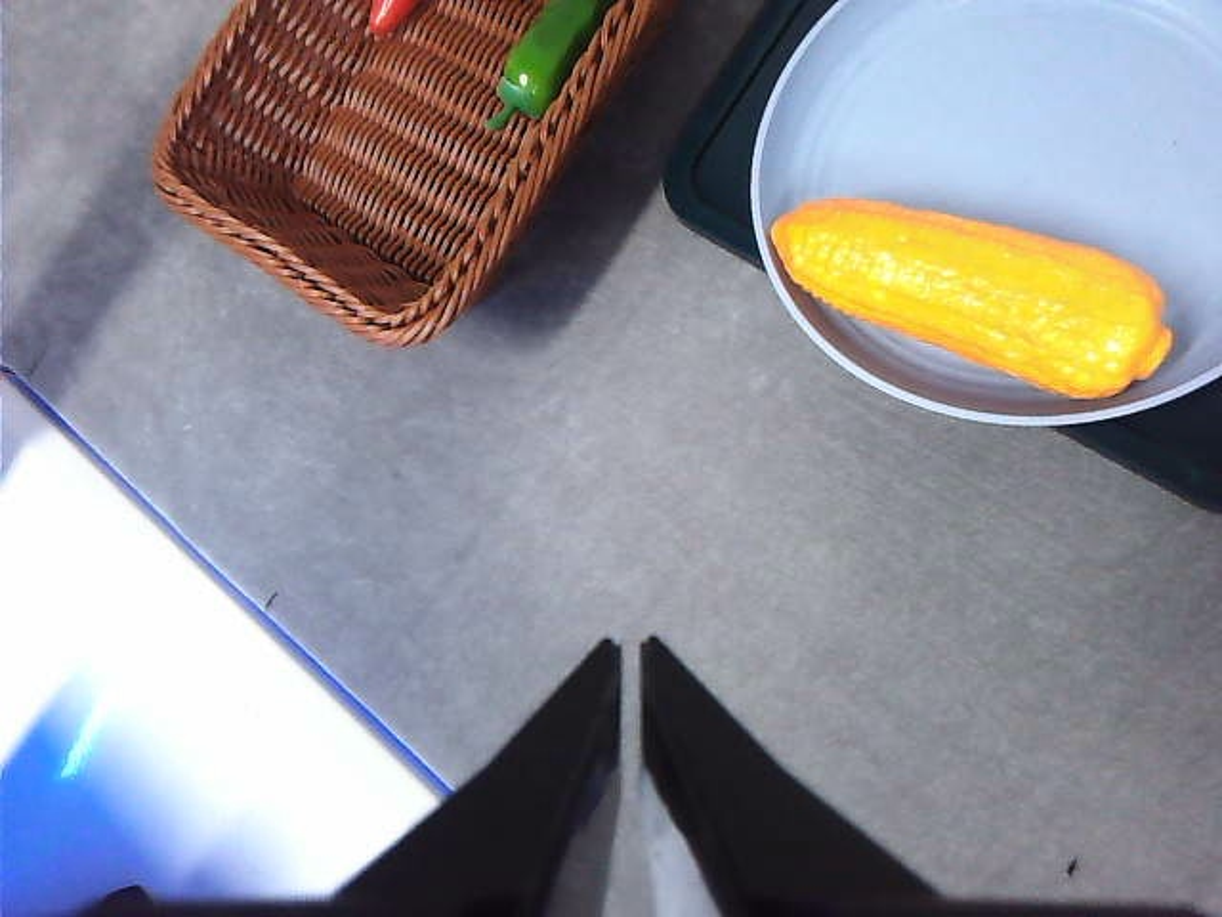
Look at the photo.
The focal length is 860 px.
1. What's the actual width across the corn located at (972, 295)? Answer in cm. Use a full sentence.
The estimated width of the corn located at (972, 295) is 4.3 cm.
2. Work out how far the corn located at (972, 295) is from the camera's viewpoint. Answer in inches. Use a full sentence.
The z-distance from the camera to the corn located at (972, 295) is 11.1 in.
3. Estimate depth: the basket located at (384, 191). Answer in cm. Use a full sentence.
The estimated depth of the basket located at (384, 191) from the camera is 42.2 cm.
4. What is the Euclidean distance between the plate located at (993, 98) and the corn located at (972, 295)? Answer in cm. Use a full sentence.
Measured in 3D, the distance from the plate located at (993, 98) to the corn located at (972, 295) is 10.7 cm.
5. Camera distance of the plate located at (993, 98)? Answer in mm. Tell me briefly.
The depth of the plate located at (993, 98) is 337 mm.
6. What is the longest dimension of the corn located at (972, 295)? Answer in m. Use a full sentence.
The span of the corn located at (972, 295) along its longest direction is 0.136 m.
